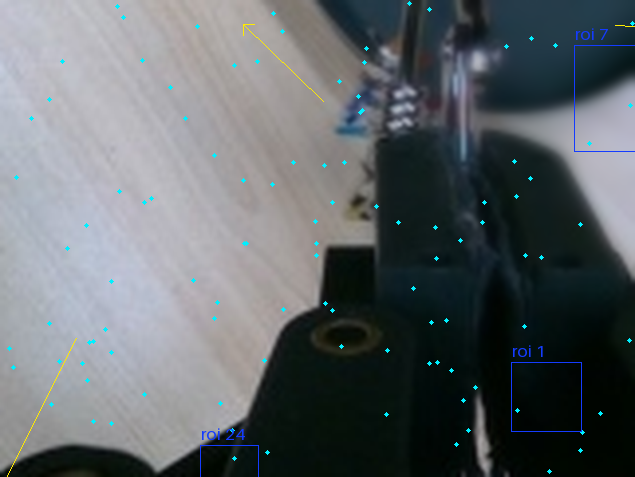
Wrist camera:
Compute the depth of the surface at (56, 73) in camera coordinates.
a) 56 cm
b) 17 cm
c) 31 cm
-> c)
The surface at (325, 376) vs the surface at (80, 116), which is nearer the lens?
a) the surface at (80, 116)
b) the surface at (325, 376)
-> b)
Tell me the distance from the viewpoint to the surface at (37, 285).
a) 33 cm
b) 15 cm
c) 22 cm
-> a)
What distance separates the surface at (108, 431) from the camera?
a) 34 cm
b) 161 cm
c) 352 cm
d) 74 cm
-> a)
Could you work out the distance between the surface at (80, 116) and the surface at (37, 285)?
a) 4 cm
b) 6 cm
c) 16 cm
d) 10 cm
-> b)
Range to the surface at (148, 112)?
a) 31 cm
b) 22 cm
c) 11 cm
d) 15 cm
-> a)
